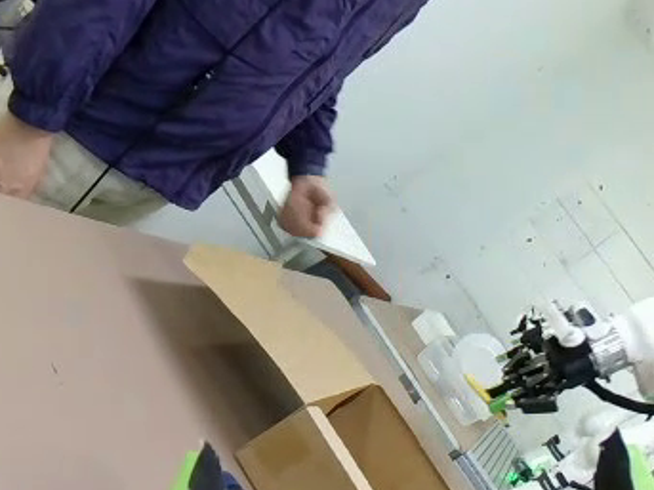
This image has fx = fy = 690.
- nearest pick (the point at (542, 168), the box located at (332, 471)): box located at (332, 471)
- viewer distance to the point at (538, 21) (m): 3.0
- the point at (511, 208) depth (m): 3.5
